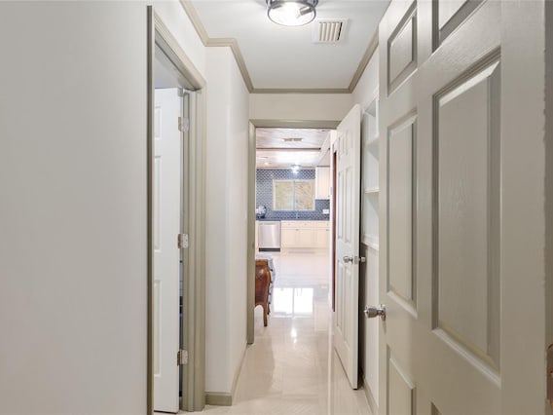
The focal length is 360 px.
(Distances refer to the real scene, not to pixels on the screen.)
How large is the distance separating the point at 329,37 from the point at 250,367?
101 inches

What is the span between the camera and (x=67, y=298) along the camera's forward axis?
92 cm

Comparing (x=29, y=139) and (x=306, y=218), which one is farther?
(x=306, y=218)

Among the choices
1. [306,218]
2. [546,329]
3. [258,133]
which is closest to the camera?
[546,329]

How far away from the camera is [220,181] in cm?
240

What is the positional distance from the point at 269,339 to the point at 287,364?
579 millimetres

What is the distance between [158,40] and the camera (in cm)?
158

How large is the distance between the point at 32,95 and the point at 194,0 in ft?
4.73

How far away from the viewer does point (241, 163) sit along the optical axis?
2973 mm

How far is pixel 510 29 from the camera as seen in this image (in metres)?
0.58

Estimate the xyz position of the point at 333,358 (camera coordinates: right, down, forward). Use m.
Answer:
(0.50, 1.33, 3.14)

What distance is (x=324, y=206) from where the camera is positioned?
10.6 metres

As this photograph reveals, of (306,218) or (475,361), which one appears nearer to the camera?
(475,361)

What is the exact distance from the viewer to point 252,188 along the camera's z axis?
339 centimetres

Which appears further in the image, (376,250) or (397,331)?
(376,250)

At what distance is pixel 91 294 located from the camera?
102cm

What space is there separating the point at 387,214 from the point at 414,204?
239mm

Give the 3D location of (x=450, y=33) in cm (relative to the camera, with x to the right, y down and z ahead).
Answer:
(40, -40, 82)

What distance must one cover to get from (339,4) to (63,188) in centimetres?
173

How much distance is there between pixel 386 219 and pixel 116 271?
917 mm

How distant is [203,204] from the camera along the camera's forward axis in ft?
7.64

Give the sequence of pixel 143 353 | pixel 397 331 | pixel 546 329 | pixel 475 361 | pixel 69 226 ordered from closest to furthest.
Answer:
pixel 546 329 < pixel 475 361 < pixel 69 226 < pixel 397 331 < pixel 143 353

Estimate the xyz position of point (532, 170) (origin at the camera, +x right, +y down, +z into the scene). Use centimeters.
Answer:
(38, -5, 53)
